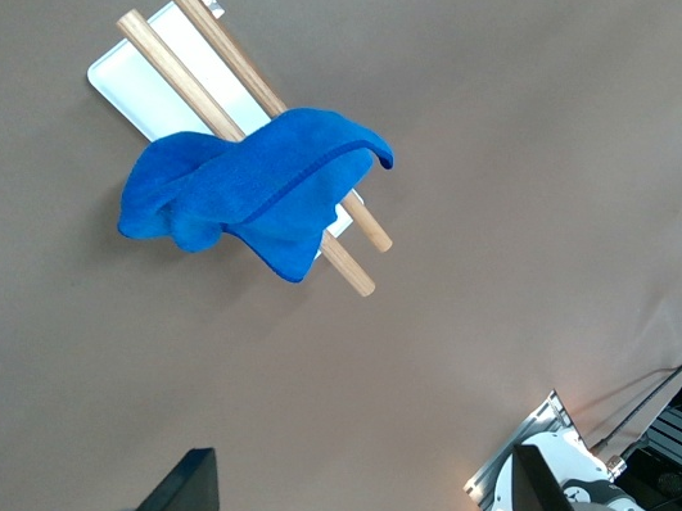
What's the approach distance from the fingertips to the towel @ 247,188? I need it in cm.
Still 14.7 centimeters.
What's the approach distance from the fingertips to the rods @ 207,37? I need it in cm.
Still 17.1 centimeters.
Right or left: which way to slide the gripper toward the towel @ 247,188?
My answer: left.
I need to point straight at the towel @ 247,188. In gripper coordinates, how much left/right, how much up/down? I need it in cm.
Go 8.2 centimeters left and 9.8 centimeters up.
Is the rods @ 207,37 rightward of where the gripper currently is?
no
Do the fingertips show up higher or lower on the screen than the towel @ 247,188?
The fingertips are lower in the image.
